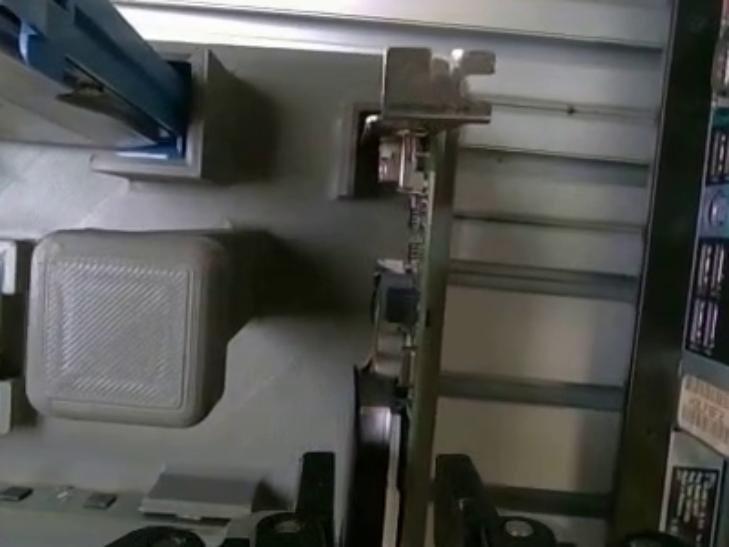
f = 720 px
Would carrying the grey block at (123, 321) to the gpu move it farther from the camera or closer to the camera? farther
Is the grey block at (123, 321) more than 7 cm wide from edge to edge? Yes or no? no
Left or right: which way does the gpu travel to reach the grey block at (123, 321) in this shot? left
